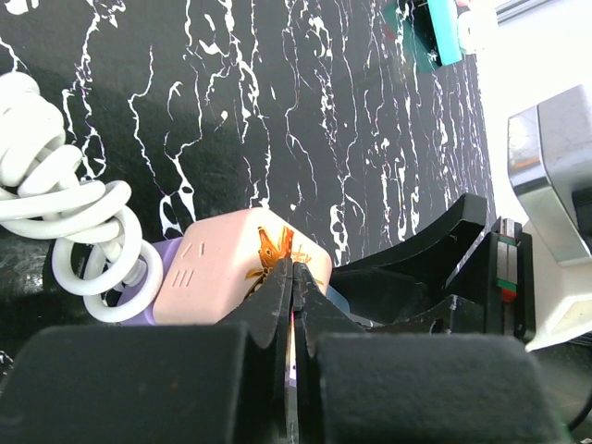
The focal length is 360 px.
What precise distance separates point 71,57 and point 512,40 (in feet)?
2.969

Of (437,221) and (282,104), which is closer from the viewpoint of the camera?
(437,221)

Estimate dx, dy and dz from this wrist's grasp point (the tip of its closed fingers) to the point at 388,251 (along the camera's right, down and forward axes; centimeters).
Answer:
(5.1, -0.6, 4.4)

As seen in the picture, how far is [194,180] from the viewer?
23.4 cm

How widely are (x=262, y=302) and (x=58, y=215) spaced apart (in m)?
0.097

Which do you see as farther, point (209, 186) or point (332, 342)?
point (209, 186)

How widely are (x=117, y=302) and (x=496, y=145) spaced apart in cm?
83.9

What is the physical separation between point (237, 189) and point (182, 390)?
9.24 inches

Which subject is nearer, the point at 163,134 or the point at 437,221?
the point at 437,221

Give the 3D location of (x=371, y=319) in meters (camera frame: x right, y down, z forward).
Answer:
(0.046, 0.058, 0.222)

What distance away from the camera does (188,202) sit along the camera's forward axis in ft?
0.751

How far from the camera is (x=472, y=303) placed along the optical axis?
0.125 meters

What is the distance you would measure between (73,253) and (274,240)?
0.341 ft

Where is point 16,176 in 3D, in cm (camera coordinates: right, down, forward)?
(-10.5, -1.8, 13.3)

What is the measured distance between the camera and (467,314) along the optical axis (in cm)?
12.3

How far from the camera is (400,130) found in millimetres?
467

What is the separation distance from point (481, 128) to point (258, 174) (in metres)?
0.663

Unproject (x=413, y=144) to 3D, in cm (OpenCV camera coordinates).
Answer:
(16.0, -11.1, 49.4)

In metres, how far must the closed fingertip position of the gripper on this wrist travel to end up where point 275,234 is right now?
0.018

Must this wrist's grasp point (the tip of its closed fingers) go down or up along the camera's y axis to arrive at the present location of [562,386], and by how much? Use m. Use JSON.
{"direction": "down", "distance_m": 0.043}

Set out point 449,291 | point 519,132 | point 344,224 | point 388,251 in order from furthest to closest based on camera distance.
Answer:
point 344,224 → point 388,251 → point 449,291 → point 519,132

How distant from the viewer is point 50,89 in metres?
0.179

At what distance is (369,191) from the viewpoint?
39.3 centimetres

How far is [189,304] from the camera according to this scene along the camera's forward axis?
14.0 cm

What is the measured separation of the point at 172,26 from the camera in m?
0.234

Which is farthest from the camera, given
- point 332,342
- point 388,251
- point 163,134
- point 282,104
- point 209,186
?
point 282,104

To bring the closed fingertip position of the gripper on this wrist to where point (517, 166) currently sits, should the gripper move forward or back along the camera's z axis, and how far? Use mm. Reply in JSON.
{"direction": "back", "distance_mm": 47}
